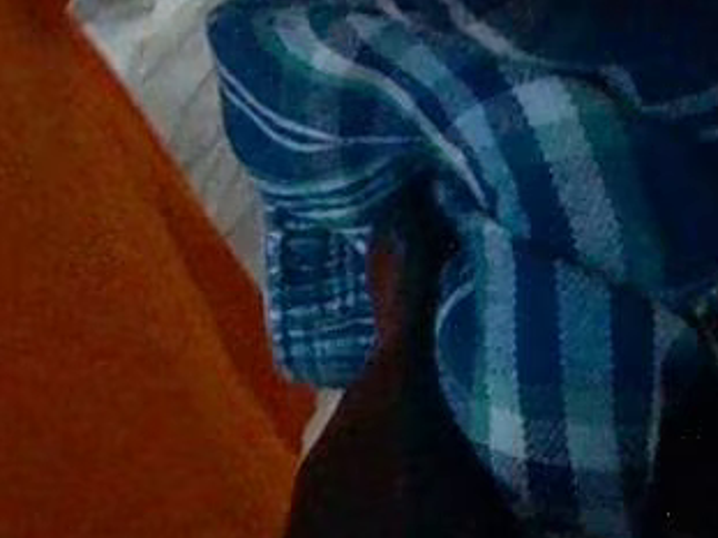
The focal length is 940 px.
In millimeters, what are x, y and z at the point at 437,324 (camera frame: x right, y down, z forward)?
(5, 4, 64)

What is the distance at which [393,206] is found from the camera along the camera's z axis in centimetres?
8.4

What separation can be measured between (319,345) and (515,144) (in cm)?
8.6

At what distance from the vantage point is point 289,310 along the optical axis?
0.141 m

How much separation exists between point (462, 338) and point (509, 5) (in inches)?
0.88

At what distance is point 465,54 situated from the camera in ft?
0.204

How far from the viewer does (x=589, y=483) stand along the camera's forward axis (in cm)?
5.8

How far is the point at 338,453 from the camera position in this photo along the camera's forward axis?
64mm

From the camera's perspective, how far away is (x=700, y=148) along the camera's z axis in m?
0.058

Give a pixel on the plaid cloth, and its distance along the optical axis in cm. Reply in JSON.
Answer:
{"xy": [578, 232], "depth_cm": 5.6}

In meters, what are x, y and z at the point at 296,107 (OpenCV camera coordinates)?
(-0.006, -0.015, 0.087)

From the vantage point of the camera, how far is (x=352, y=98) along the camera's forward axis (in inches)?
3.01

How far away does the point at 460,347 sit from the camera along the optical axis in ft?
0.200
